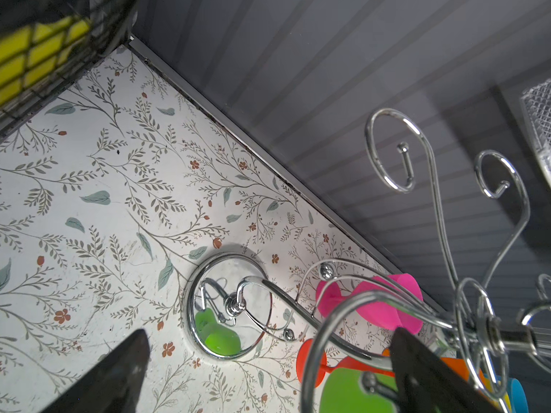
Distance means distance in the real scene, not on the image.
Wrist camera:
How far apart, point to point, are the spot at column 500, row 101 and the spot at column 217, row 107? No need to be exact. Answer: 44 centimetres
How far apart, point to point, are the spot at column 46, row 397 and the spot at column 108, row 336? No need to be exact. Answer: 7 centimetres
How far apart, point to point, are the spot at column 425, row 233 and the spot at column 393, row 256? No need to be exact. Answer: 14 centimetres
